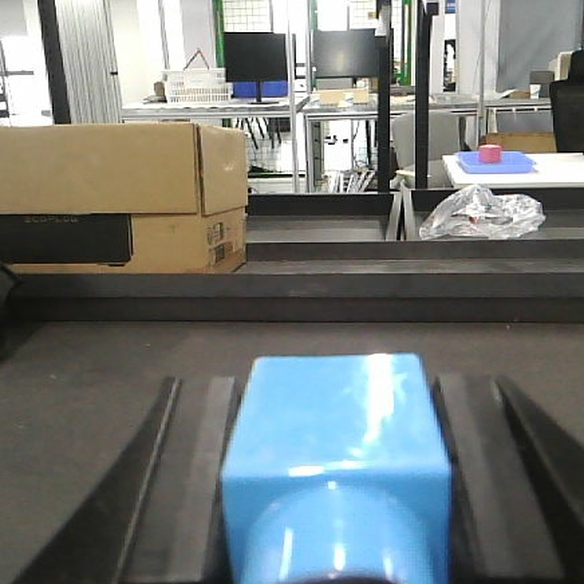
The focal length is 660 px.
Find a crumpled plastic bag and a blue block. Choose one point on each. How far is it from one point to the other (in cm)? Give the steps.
Crumpled plastic bag: pixel (481, 213), depth ≈ 159.1 cm
Blue block: pixel (335, 462), depth ≈ 8.1 cm
Difference across the image ≈ 38.5 cm
Depth difference = 159.1 - 8.1 = 151.0 cm
Distance = √(difference across the image² + depth difference²) = √(38.5² + 151.0²) = 155.8 cm
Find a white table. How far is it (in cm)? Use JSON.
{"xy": [572, 170], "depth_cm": 206.9}
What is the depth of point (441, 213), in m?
1.628
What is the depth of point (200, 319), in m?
0.980
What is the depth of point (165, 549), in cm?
7.2
